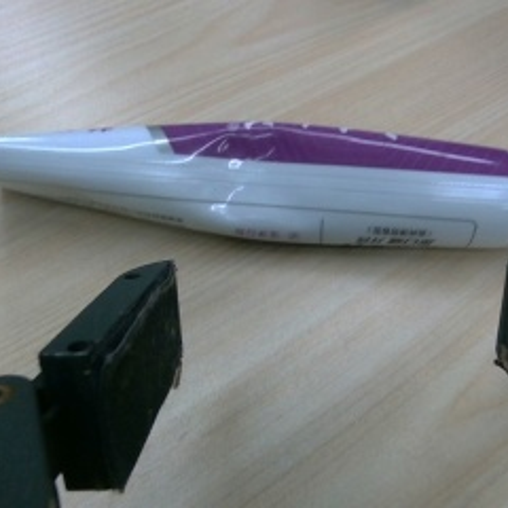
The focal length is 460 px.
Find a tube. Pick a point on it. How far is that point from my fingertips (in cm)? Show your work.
Where the fingertips would meet: pixel (344, 284), depth ≈ 11.4 cm
Tube: pixel (271, 183), depth ≈ 13.6 cm
Ahead = object depth − fingertip depth = 13.6 − 11.4 = 2.2 cm
Right of the fingertips ≈ -1.9 cm
Down from the fingertips ≈ -2.9 cm
Distance = √(ahead² + right² + down²) = √(2.2² + (-1.9)² + (-2.9)²) = 4.1 cm
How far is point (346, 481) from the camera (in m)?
0.12
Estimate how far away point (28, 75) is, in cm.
20.2
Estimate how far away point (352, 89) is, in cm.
19.4
